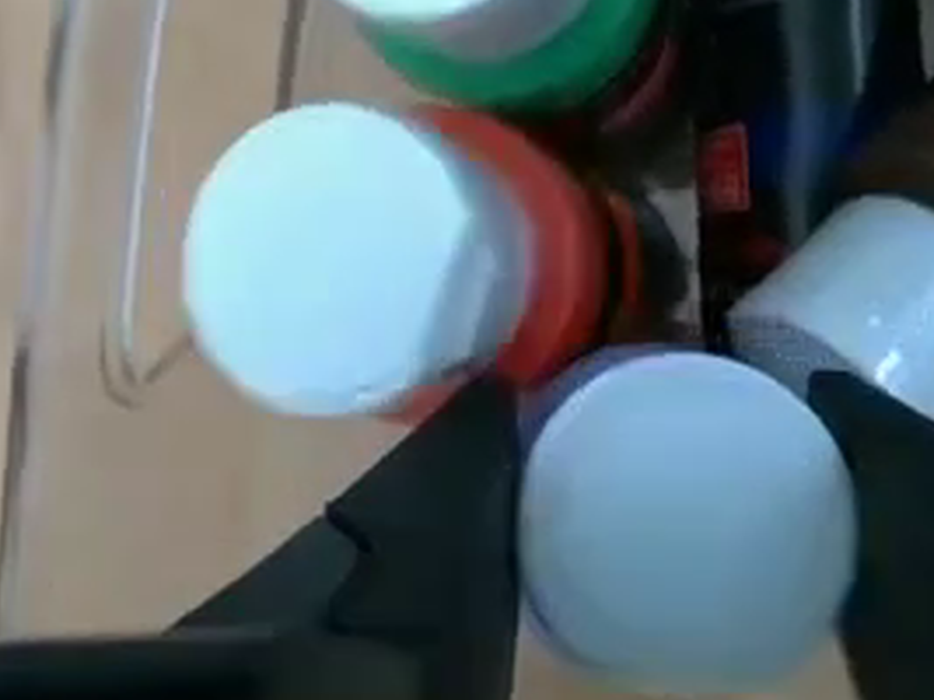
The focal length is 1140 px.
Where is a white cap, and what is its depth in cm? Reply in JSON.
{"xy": [355, 278], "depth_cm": 8.7}
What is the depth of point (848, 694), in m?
0.180
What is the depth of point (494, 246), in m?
0.091
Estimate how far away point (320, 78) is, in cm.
20.0
